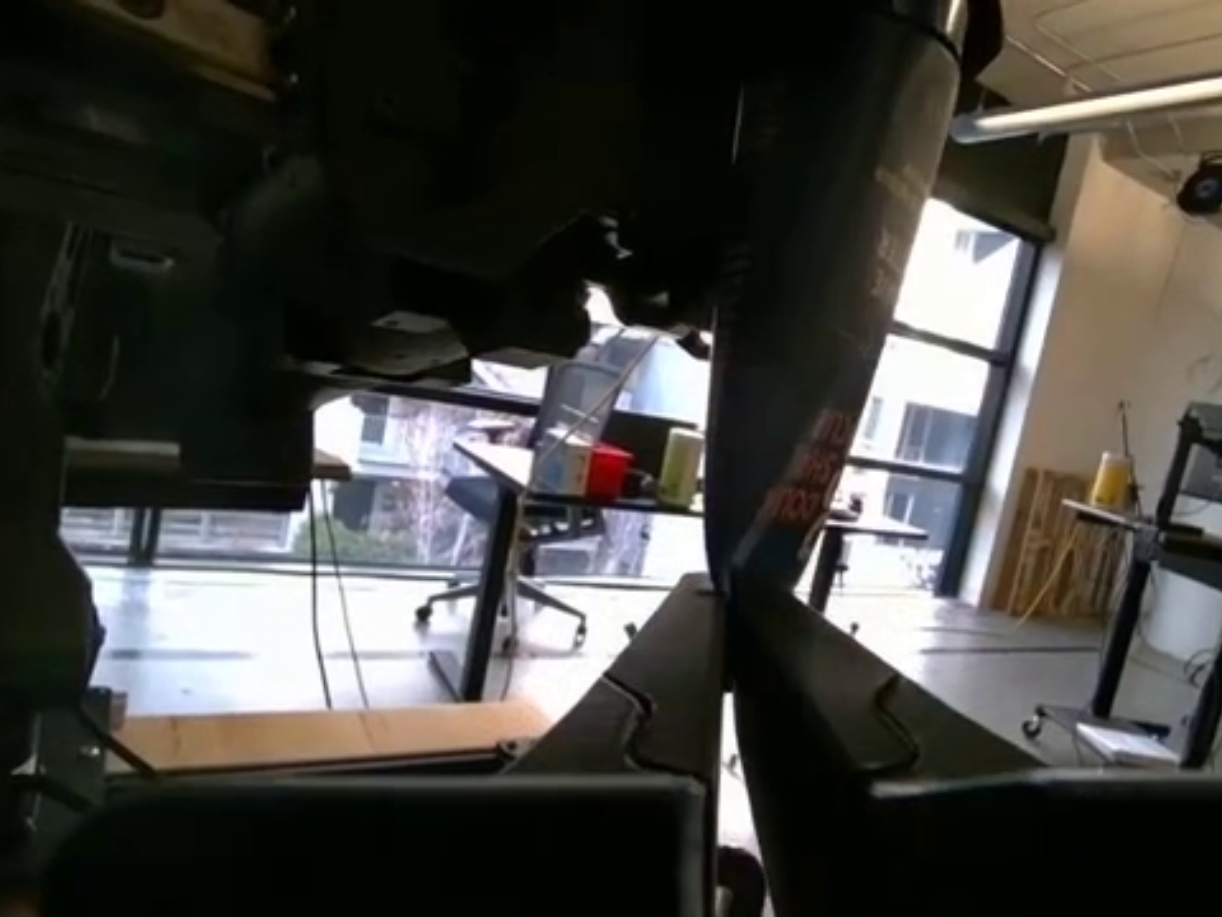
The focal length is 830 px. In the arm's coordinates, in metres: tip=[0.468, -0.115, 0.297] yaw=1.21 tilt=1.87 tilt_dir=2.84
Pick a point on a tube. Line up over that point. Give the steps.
Tube: pixel (813, 383)
Going straight down, the gripper lands at: (735, 596)
Error right in the picture: about 0.004 m
Error up in the picture: about -0.005 m, ignoring height (the point only appears above the landing spot because of the viewpoint)
Picture right, in the arm's axes = (cos(yaw), sin(yaw)) = (cos(1.21), sin(1.21)) = (0.353, 0.936)
Picture up, in the arm's axes = (-sin(yaw), cos(yaw)) = (-0.936, 0.353)
Move = error right * picture right + error up * picture up = 0.004 * (0.353, 0.936) + (-0.005) * (-0.936, 0.353) = (0.006, 0.002) m
Target = tip + move = (0.468, -0.115) + (0.006, 0.002) = (0.474, -0.113) m
Length of the move = sqrt(0.006^2 + 0.002^2) = 0.006 m
Lined up before moving (within 0.02 m)? 0.006 < 0.02, so yes
